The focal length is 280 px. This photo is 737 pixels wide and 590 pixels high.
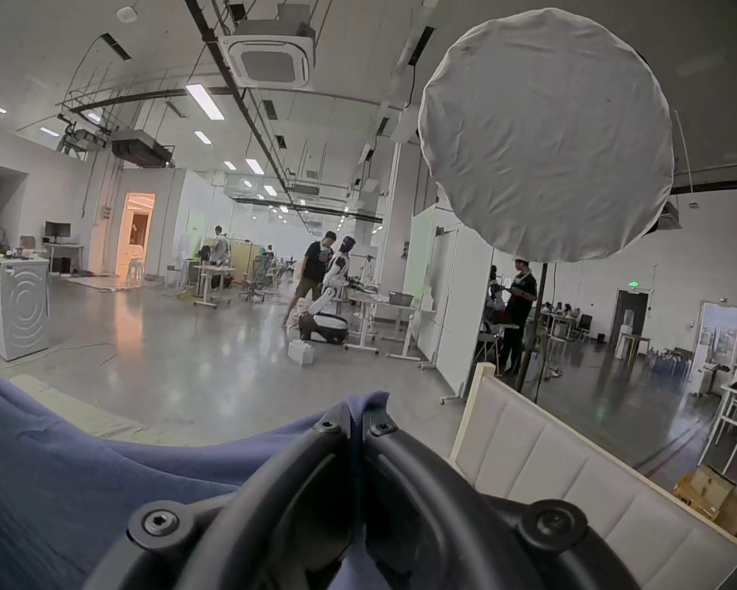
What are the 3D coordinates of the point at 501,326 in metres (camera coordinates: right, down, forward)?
(1.718, 0.403, 3.322)

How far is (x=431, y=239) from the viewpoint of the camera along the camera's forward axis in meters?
3.71

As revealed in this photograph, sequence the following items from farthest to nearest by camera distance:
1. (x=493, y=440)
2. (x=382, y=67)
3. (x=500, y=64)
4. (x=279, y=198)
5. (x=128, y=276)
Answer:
(x=279, y=198) → (x=128, y=276) → (x=382, y=67) → (x=493, y=440) → (x=500, y=64)

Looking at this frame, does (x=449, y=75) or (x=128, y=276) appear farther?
(x=128, y=276)

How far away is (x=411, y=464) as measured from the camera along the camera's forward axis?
68 millimetres

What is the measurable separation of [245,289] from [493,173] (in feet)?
21.06

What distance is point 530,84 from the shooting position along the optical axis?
20.77 inches

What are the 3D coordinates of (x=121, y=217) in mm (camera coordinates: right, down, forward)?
(-6127, -1904, 4918)

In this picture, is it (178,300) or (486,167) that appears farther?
(178,300)

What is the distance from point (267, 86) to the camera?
2.72 meters

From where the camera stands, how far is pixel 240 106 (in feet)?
11.92

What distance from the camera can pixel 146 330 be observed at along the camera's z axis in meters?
2.85

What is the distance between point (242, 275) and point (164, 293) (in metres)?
1.93

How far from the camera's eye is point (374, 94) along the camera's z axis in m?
4.88

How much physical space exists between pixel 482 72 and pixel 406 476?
902 millimetres

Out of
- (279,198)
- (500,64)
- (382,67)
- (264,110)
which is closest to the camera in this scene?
(500,64)

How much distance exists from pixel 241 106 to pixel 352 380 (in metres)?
4.60

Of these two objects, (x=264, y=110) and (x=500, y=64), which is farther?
(x=264, y=110)

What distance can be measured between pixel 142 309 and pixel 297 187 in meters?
4.62

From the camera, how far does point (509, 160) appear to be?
0.72 m

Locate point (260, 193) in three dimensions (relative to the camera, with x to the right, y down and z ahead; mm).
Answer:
(-2830, -2681, 6661)

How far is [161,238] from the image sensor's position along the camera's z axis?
5401mm

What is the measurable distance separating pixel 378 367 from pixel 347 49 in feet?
16.86
